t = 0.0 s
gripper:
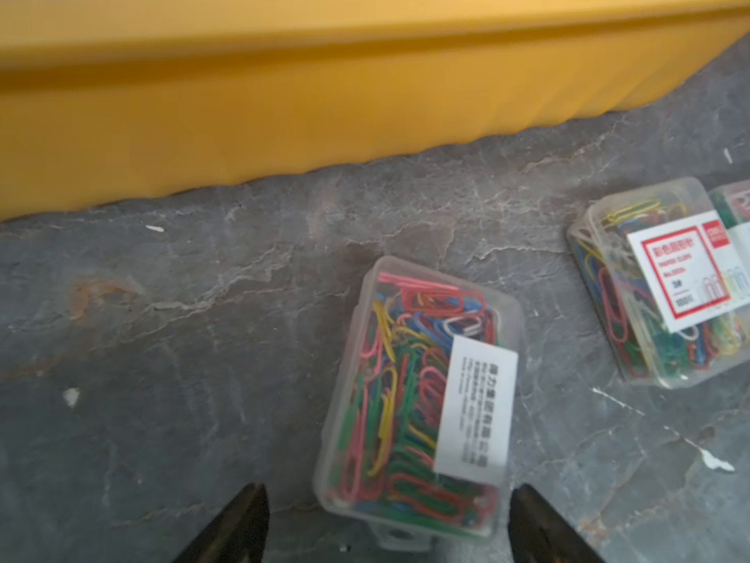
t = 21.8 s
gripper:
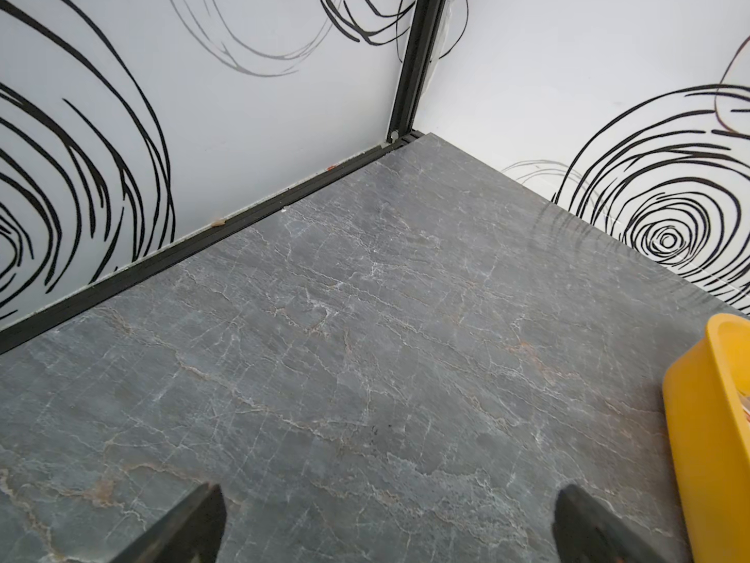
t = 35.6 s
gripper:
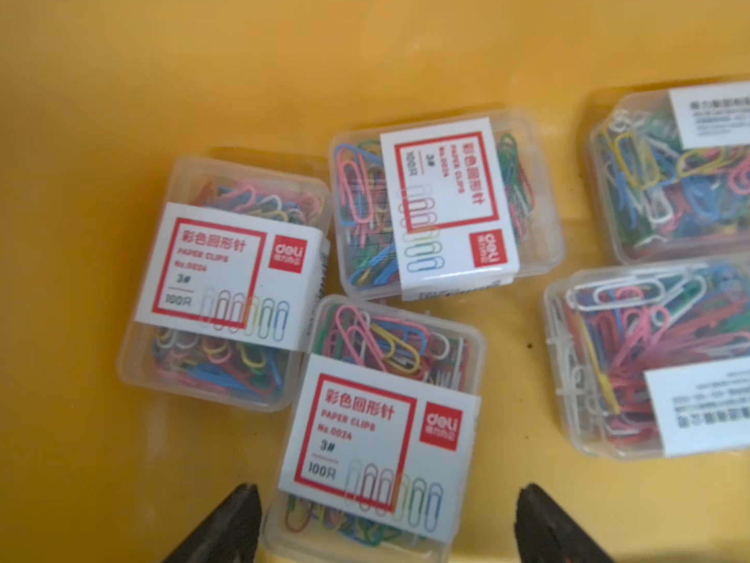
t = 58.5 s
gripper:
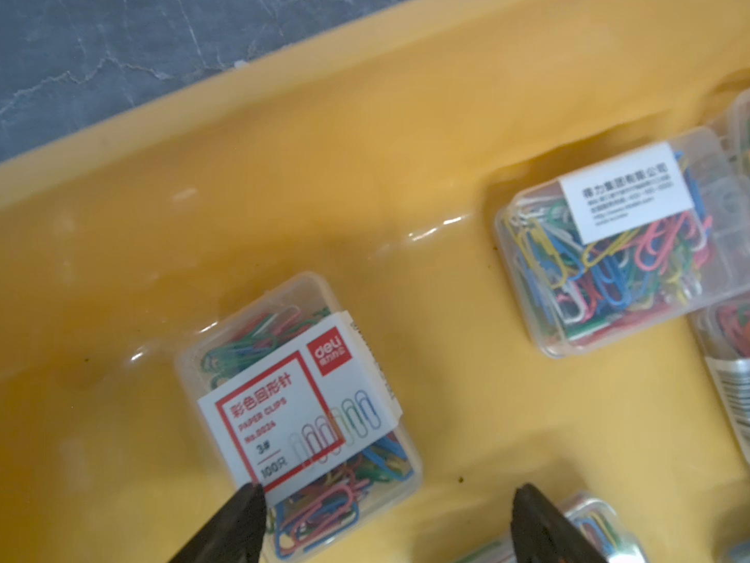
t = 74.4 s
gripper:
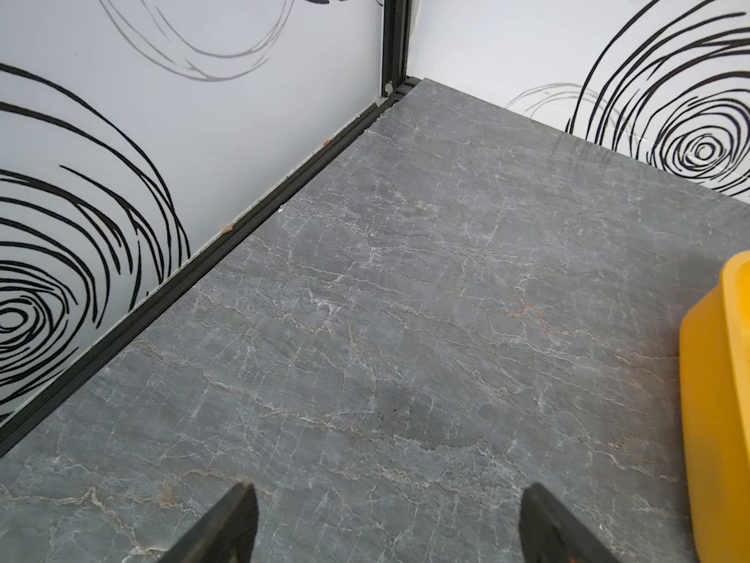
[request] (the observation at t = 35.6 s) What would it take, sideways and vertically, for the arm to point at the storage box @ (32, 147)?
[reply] 3.4 in to the left and 3.2 in up.
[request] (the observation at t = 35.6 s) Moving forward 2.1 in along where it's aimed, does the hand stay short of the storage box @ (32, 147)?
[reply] No
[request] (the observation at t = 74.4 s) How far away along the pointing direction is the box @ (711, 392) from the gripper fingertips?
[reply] Roughly 4.4 in.
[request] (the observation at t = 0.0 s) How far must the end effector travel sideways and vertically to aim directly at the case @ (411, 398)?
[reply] Slide 0.2 in to the right and 0.8 in up.
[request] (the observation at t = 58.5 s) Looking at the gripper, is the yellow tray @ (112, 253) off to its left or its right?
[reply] The yellow tray @ (112, 253)? left.
